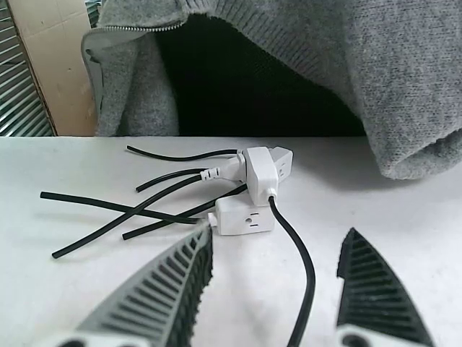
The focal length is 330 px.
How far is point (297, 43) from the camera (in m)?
0.35
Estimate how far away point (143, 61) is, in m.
0.38
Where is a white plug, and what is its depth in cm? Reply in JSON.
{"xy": [236, 216], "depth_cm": 26.0}
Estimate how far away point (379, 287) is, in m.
0.10
